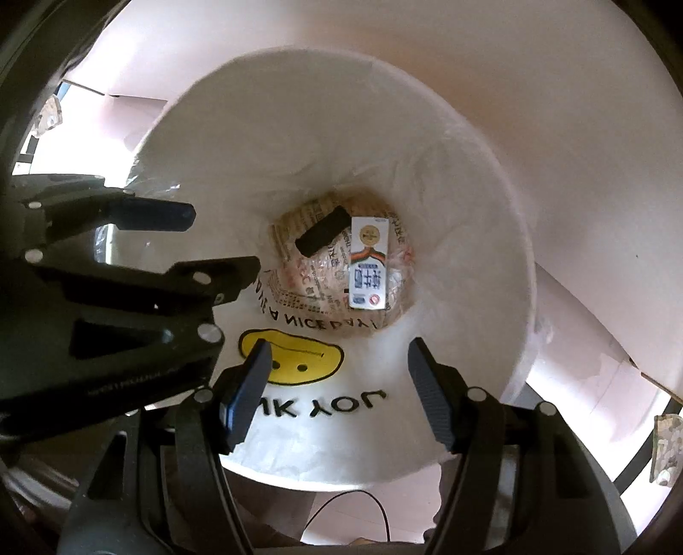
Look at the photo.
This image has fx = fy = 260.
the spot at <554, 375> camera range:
0.223 meters
